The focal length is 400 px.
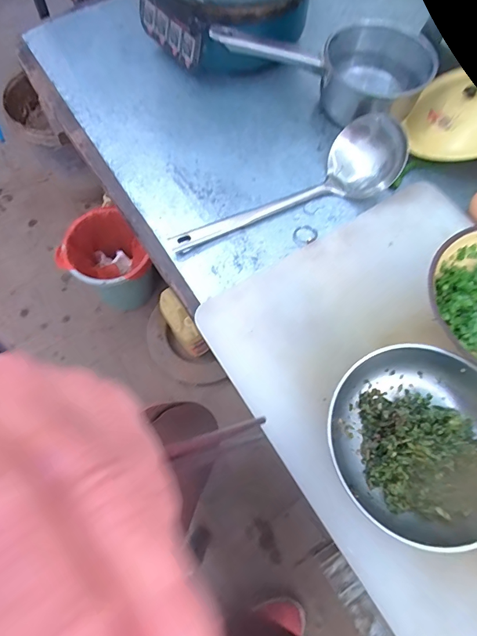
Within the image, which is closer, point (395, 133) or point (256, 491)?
point (395, 133)

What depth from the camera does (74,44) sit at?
0.709 metres

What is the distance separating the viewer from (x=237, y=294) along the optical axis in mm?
502

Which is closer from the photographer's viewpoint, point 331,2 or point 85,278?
point 331,2

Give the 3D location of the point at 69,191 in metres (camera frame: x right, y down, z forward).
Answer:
(-0.554, -0.417, 1.304)

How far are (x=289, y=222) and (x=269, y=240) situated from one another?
0.042 metres

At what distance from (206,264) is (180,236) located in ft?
0.172

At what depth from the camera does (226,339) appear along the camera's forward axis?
1.605 feet

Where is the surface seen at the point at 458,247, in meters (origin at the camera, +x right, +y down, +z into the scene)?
(0.254, -0.081, 0.458)

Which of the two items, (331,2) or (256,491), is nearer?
(331,2)

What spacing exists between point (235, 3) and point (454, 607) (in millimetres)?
780

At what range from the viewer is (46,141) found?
3.580ft

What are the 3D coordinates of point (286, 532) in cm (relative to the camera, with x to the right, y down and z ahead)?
(12.2, 54.5, 100.8)

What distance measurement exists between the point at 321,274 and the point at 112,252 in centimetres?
78.6

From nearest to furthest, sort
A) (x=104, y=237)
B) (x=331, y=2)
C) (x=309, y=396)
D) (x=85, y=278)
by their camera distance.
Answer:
1. (x=309, y=396)
2. (x=331, y=2)
3. (x=85, y=278)
4. (x=104, y=237)

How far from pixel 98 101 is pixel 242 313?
0.450m

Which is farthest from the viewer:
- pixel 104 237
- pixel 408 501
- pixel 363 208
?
pixel 104 237

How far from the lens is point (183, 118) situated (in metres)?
0.641

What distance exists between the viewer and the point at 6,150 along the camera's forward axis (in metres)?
1.386

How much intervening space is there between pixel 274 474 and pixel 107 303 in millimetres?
691

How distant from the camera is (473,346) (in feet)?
1.485

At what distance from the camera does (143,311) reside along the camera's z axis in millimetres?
1218

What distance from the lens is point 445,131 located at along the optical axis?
22.78 inches
